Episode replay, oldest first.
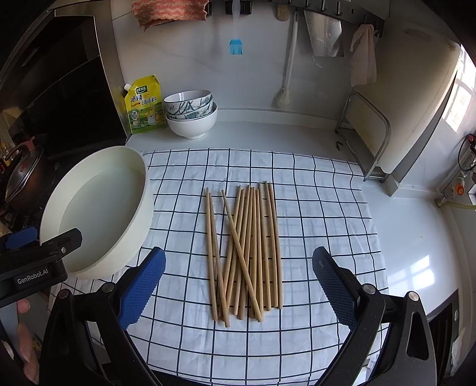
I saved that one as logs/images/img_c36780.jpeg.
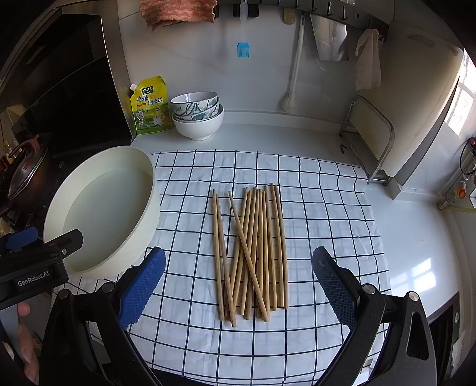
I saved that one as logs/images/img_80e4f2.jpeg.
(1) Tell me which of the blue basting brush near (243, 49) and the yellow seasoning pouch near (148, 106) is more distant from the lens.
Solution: The yellow seasoning pouch.
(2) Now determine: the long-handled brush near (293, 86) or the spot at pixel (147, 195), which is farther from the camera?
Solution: The long-handled brush near (293, 86).
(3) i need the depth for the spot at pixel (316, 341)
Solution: 19.7 cm.
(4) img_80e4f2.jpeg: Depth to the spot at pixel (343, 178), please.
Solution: 36.6 cm.
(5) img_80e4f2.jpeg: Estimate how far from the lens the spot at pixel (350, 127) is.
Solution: 47.9 cm.
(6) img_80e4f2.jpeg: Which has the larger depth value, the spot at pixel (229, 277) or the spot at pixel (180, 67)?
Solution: The spot at pixel (180, 67).
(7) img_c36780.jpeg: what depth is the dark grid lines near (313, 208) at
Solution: 33.4 cm.
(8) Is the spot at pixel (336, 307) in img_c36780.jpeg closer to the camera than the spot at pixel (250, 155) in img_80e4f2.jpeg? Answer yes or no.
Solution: Yes.
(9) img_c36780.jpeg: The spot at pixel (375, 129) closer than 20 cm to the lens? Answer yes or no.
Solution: No.
